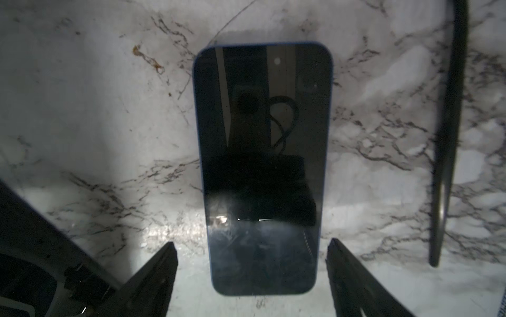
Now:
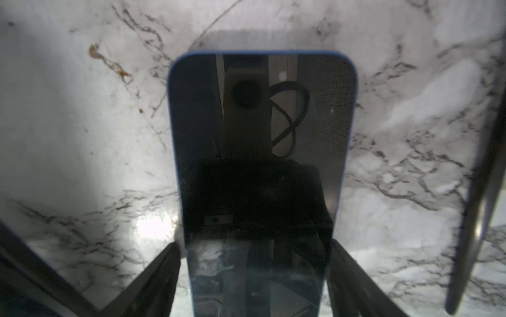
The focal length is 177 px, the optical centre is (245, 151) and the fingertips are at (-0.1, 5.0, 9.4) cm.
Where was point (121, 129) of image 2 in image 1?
[154, 109]
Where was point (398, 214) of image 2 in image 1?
[378, 175]
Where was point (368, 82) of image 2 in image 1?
[343, 65]
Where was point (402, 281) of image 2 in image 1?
[389, 236]
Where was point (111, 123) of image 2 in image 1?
[147, 105]
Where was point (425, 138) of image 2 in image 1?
[393, 109]
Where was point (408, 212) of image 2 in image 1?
[386, 173]
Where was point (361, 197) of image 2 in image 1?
[346, 160]
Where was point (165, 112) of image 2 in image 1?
[188, 94]
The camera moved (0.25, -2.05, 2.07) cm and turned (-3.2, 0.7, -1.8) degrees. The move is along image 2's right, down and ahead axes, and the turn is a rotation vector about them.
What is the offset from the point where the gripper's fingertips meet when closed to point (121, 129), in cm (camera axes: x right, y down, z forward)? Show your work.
In image 1: (154, 109)
Lens distortion: small
Without the rotation = (154, 109) rotated by (3.2, -0.7, 1.8) degrees = (151, 95)
Disparity in y = 95 - 129 = -34 px
Pixels from centre = 95 - 151 = -56 px
Depth = (focal length × move down - pixels from centre × move ahead) / disparity = (177 × (-2.05) - (-56) × 2.07) / (-34) = (-362.85 - (-115.92)) / (-34) = -246.93 / (-34) = 7.3 cm
Right of the camera = (x - centre x) × depth / focal length = (121 - 245) × 7.3 / 177 = -5.1 cm
Down from the camera = (y - centre y) × depth / focal length = (129 - 151) × 7.3 / 177 = -0.9 cm
From the fingertips = (right, down, depth) - fingertips = (-5.1, -0.9, 7.3) - (-0.1, 5.0, 9.4) = (-5.0, -5.9, -2.1) cm
Between the fingers? no
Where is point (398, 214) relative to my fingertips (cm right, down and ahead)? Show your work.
In image 1: (378, 175)
Lens distortion: small
Without the rotation = (378, 175) rotated by (3.2, -0.7, 1.8) degrees = (373, 169)
Disparity in y = 169 - 214 = -45 px
Pixels from centre = 169 - 151 = 18 px
Depth = (focal length × move down - pixels from centre × move ahead) / disparity = (177 × (-2.05) - 18 × 2.07) / (-45) = (-362.85 - 37.26) / (-45) = -400.11 / (-45) = 8.9 cm
Right of the camera ≈ 7.7 cm
Down from the camera ≈ 3.0 cm
From the fingertips = (right, down, depth) - fingertips = (7.7, 3.0, 8.9) - (-0.1, 5.0, 9.4) = (7.8, -2.0, -0.5) cm
Between the fingers? no
